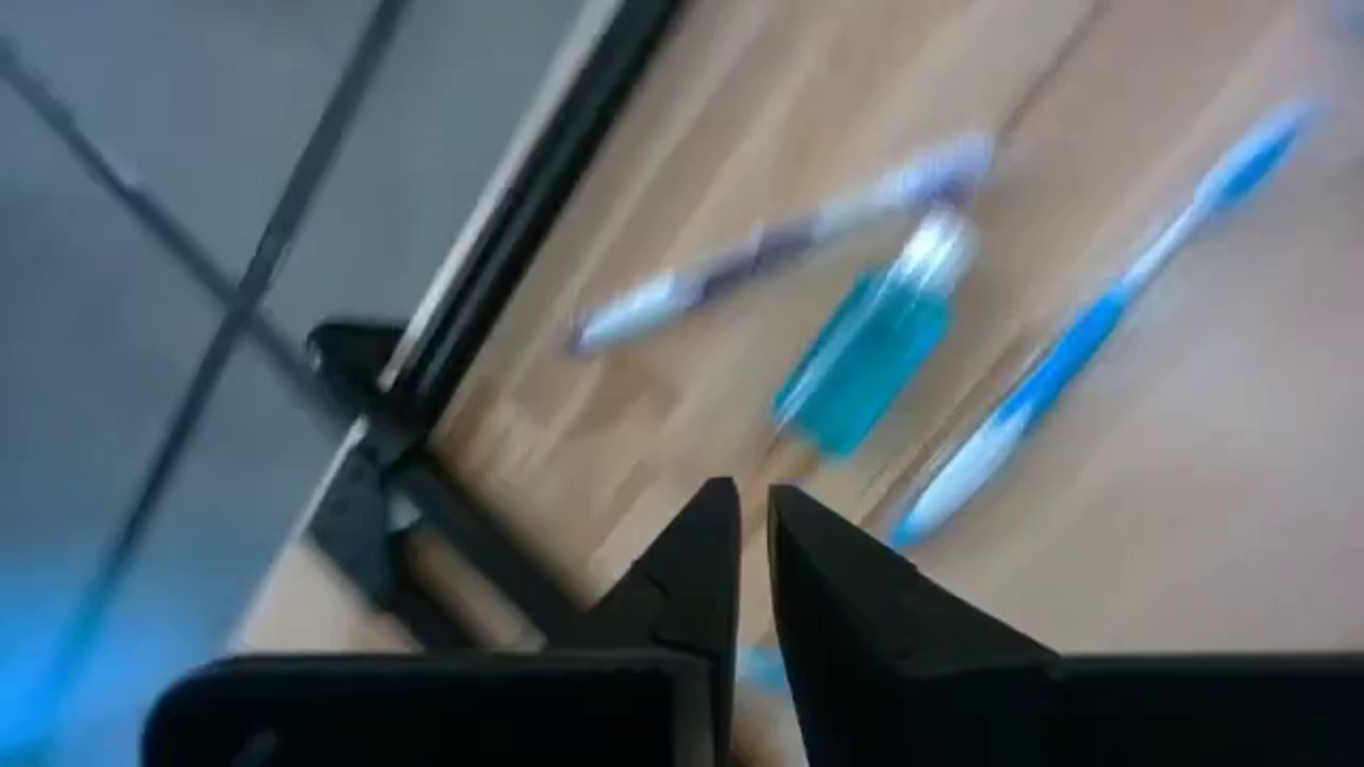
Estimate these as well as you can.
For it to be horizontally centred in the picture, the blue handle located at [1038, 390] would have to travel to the left.
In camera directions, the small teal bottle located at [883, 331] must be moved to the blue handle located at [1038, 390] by 5.0 cm to the right, 2.1 cm down and 1.0 cm back.
